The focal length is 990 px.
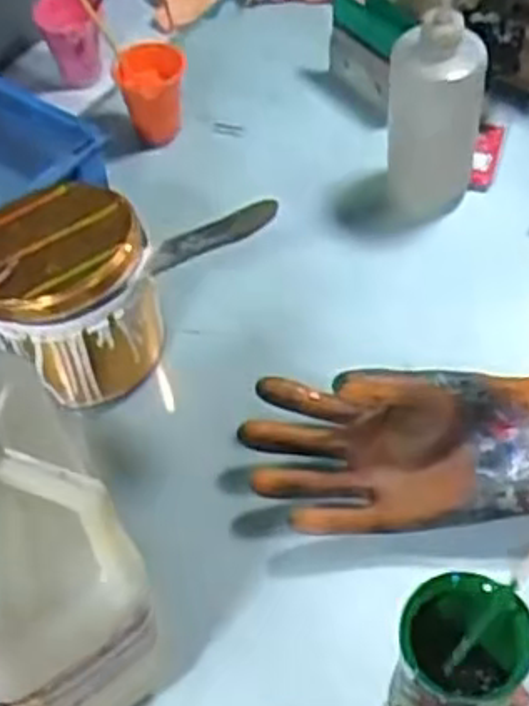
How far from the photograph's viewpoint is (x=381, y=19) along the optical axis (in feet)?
3.096

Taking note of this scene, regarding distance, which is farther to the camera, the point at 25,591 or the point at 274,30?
the point at 274,30

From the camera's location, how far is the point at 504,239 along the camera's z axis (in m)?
0.901

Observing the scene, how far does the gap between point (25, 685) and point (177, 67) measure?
0.615m

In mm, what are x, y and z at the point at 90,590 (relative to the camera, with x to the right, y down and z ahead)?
(-89, 121, 503)

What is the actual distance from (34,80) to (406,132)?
0.481 metres

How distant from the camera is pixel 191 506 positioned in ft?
2.354

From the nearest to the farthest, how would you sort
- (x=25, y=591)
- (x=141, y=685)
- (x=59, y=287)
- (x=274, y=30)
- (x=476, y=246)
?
(x=25, y=591) → (x=141, y=685) → (x=59, y=287) → (x=476, y=246) → (x=274, y=30)

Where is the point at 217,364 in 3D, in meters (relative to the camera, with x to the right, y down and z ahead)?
(-0.040, 0.010, 0.853)

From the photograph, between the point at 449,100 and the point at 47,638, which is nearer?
the point at 47,638

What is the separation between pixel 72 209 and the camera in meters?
0.749

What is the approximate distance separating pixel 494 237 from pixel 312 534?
0.358 meters

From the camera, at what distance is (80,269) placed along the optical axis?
2.323 ft

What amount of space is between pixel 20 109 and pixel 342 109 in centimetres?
30.7

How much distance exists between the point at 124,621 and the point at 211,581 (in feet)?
0.510

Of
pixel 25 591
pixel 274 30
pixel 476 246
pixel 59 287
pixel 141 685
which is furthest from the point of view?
pixel 274 30

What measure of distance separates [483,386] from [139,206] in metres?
0.429

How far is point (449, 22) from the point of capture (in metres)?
0.774

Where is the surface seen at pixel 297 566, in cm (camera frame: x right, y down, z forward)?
(2.3, 14.9, 68.8)

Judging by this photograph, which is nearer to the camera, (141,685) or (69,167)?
(141,685)

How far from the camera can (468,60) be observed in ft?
2.564

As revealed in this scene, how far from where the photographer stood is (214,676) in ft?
2.121

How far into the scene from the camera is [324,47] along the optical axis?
104.1 cm
